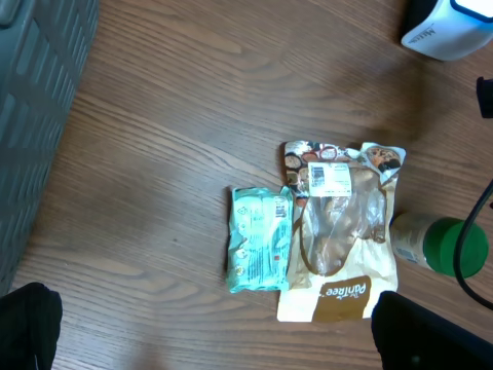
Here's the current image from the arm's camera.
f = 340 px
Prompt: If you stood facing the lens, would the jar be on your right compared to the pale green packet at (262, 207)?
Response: no

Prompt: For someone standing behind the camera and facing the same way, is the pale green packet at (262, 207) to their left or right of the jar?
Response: left

